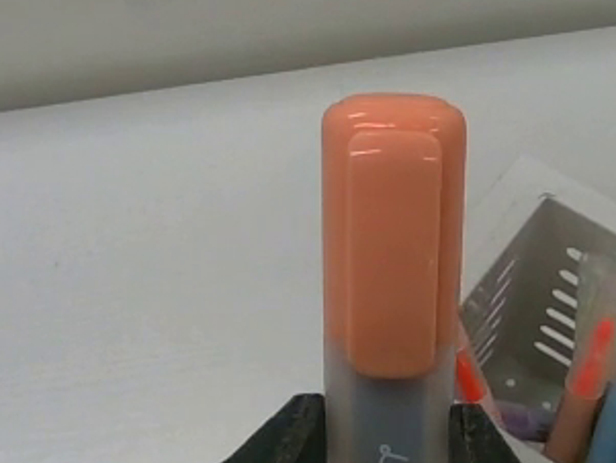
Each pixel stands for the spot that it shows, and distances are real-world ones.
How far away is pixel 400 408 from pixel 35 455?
0.843 feet

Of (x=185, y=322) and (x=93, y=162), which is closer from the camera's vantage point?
(x=185, y=322)

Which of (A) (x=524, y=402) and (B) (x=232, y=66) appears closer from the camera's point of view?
(A) (x=524, y=402)

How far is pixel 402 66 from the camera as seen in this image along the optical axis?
1.526 ft

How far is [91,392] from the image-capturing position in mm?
361

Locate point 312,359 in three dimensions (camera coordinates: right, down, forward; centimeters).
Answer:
(0.2, 5.8, 36.0)

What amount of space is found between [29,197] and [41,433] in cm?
13.2

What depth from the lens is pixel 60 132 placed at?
455 millimetres

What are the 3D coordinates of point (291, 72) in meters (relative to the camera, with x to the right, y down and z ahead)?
(-0.008, -0.088, 0.467)

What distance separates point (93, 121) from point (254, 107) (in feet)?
0.284

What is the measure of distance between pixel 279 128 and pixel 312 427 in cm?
32.9

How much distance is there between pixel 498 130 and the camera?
43.1 cm

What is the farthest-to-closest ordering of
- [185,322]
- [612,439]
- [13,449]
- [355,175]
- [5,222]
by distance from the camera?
[5,222] > [185,322] > [13,449] > [612,439] > [355,175]

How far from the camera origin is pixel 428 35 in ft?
1.537

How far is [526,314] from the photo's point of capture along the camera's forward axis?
279mm

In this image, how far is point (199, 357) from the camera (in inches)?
14.40

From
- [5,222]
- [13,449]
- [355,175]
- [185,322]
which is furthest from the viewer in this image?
[5,222]

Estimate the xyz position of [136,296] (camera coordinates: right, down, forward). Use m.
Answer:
(-0.080, 0.031, 0.389)

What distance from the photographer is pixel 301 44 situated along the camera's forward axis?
46.3cm

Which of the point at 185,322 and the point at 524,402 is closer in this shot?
the point at 524,402

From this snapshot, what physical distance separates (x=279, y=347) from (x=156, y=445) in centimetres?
6.8

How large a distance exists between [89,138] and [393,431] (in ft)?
1.151

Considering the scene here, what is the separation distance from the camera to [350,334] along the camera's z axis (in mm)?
130
